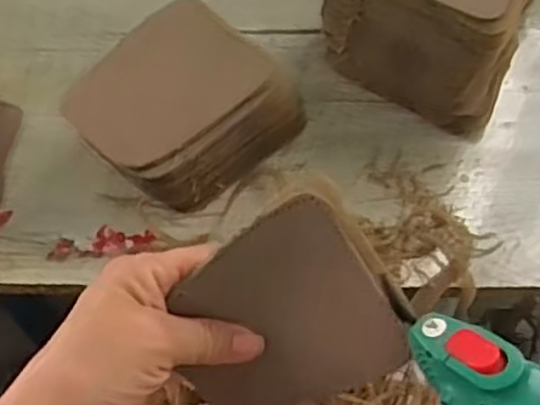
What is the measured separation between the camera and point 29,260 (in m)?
0.479

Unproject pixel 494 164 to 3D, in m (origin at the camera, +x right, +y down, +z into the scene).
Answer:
(0.159, -0.026, 0.527)

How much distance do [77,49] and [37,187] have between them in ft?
0.419

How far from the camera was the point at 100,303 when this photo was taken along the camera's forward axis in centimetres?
32.0

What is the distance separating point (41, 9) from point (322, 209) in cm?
38.0

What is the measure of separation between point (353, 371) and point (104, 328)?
113 millimetres

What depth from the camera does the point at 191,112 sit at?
0.466m

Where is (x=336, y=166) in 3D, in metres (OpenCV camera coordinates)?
(0.047, -0.024, 0.524)

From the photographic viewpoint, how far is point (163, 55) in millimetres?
477

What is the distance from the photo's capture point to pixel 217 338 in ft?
1.110

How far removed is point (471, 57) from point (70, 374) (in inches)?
12.47

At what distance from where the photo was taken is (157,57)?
0.476 m

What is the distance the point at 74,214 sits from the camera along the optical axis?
0.496 m

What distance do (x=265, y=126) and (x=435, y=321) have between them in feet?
0.762

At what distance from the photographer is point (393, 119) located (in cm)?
54.5

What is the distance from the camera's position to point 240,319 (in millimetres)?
347

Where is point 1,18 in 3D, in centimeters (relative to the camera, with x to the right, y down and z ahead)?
(-20.6, -14.0, 59.9)
